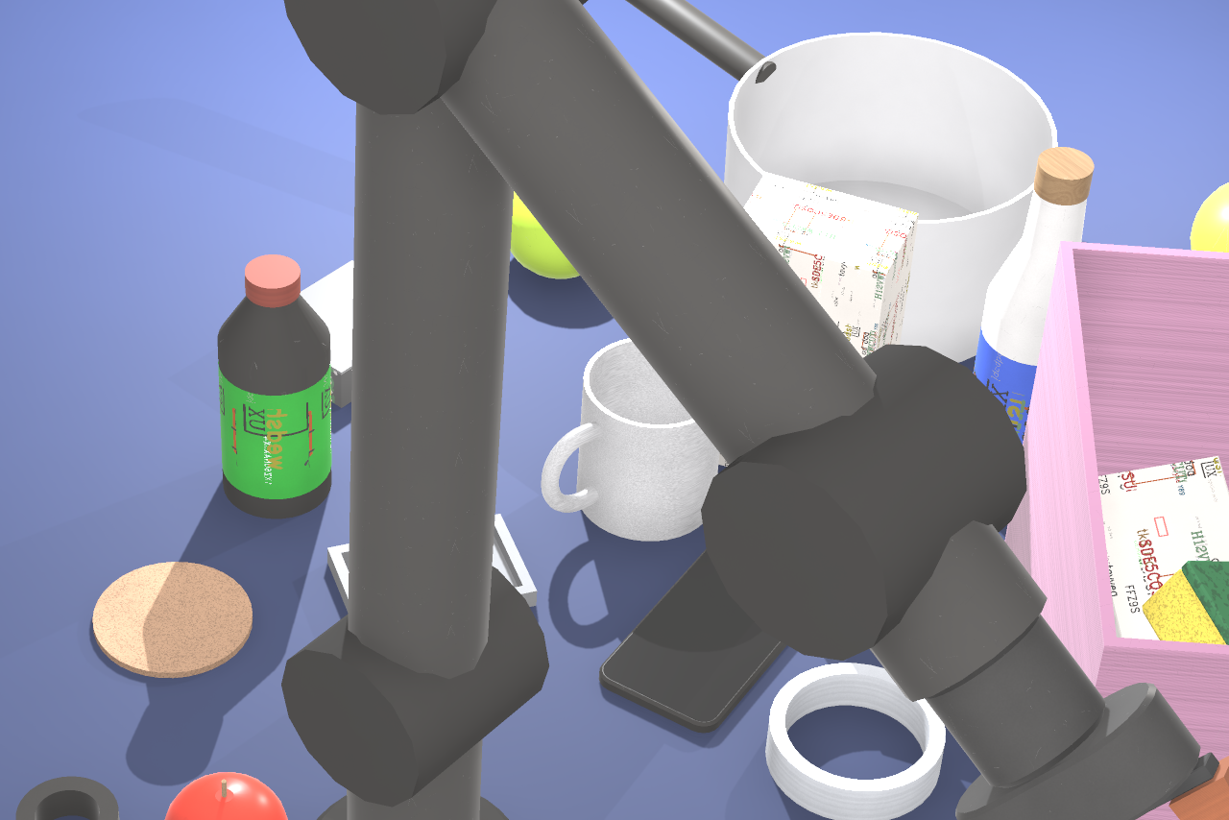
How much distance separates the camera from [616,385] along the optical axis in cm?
176.0

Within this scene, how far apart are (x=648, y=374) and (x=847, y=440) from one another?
2.143ft

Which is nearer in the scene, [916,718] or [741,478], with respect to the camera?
[741,478]

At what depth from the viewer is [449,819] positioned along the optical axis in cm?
145.2

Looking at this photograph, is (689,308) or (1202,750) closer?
(689,308)

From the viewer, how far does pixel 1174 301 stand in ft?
5.332

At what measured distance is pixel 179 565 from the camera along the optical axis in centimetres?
170.1

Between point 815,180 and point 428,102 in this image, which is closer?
point 428,102

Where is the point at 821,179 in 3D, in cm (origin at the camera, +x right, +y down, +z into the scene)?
(13.4, -15.0, 200.3)

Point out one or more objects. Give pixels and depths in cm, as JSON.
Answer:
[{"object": "coaster", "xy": [172, 619], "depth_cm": 166.8}, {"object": "bottle", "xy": [275, 396], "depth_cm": 168.0}]

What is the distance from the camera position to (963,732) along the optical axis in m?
1.144

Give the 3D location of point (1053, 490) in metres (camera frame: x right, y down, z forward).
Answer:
(0.224, 0.041, 1.572)

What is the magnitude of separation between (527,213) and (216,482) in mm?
266

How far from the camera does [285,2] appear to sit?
116.9 centimetres

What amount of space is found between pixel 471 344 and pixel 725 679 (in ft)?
1.447

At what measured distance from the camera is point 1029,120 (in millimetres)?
1908

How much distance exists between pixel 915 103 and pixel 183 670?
0.630 meters

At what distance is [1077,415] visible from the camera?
4.949 feet
